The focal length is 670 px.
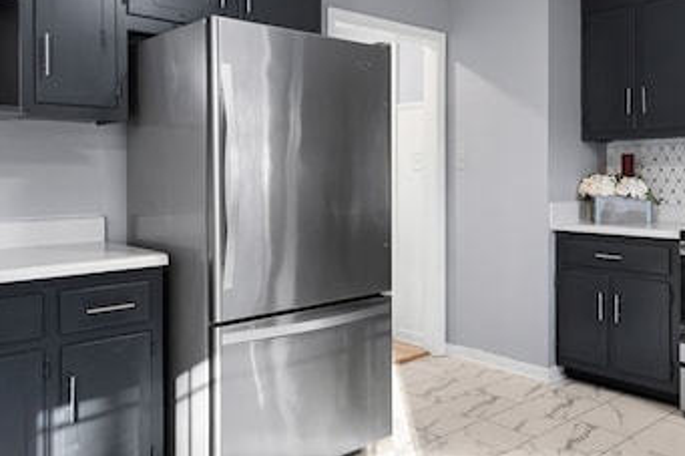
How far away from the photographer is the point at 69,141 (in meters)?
2.88

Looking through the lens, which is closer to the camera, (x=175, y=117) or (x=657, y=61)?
(x=175, y=117)

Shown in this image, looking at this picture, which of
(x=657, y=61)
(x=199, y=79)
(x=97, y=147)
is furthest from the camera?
(x=657, y=61)

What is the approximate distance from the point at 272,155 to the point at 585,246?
6.47ft

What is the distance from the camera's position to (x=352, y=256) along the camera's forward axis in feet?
9.22

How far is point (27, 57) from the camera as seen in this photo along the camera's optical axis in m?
2.54

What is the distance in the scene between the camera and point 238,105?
2.45 meters

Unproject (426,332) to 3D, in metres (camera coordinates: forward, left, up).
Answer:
(4.57, -0.59, -0.71)

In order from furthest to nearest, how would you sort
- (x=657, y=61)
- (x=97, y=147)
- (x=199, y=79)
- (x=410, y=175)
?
(x=410, y=175)
(x=657, y=61)
(x=97, y=147)
(x=199, y=79)

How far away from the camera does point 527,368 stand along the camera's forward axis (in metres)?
3.90

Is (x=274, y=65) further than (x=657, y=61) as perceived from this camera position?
No

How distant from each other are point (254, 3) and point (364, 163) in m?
0.93

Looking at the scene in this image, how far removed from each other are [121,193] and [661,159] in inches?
118

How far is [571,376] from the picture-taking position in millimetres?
3867

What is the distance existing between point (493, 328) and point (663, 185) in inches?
53.6

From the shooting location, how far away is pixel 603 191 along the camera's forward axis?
3.68m

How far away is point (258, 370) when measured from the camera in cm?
259

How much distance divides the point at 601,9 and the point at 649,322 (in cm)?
185

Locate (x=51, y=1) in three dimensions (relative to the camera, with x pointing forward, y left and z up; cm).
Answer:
(256, 106, 84)

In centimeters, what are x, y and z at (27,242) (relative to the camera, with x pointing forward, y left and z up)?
(279, 121, -4)

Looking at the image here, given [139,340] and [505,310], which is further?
[505,310]

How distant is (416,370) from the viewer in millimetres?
4153

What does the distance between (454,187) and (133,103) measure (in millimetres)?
2149
